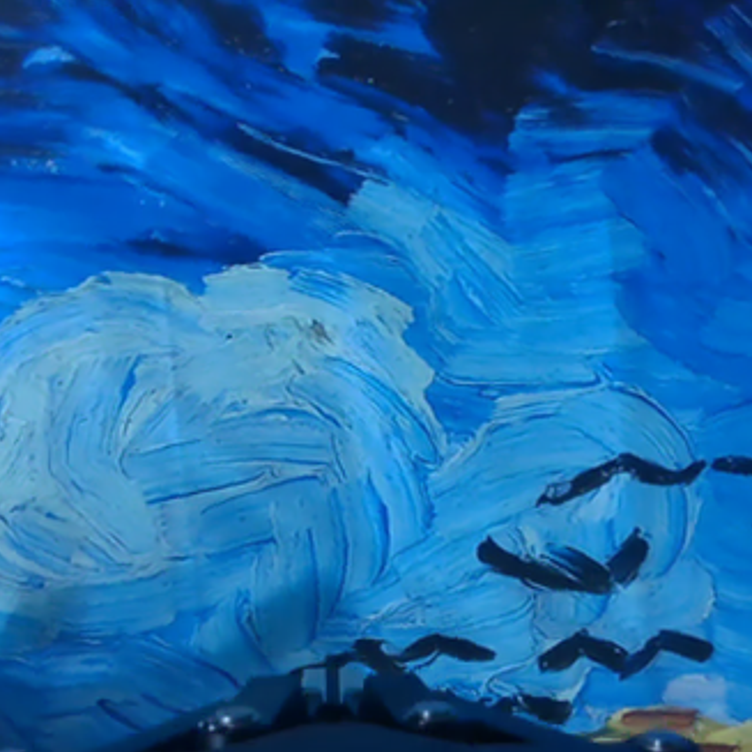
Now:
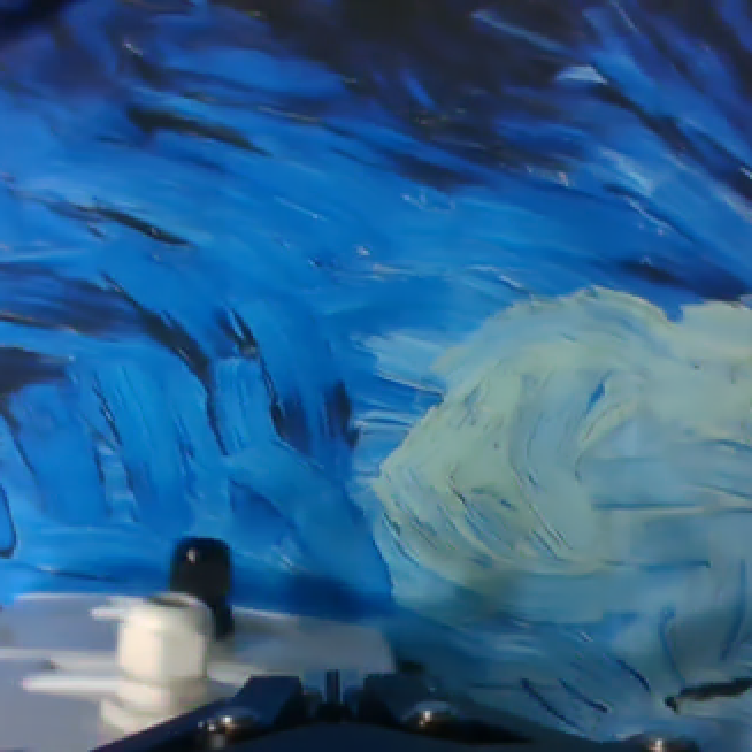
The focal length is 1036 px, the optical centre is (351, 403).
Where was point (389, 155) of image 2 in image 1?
out of view
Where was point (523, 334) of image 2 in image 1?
[38, 334]
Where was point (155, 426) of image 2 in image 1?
out of view
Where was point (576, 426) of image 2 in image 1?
[111, 421]
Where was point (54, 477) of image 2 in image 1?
out of view
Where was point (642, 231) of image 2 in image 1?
[145, 206]
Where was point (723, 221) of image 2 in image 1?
[226, 181]
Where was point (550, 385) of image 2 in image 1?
[78, 382]
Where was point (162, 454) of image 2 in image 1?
out of view
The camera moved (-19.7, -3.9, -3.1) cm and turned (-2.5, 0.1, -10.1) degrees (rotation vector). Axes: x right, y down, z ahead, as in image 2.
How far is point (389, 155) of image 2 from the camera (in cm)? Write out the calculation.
Match in image 1: out of view, so can't triangulate
Estimated depth ≈ 45.3 cm
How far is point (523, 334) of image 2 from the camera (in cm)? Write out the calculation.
Match in image 1: (38, 334)
Lens distortion: small
With the camera's turn undone = (38, 334) rotated by (2.5, -0.1, 10.1) degrees = (55, 234)
Disparity in x = 55 − 523 = -468 px
Pixels from centre = 55 − 351 = -296 px
Depth = (focal length × move right − pixels from centre × move ahead) ÷ disparity = (1036 × (-19.7) − (-296) × (-3.1)) ÷ (-468) = (-20409.2 − 917.6) ÷ (-468) = -21326.8 ÷ (-468) = 45.6 cm
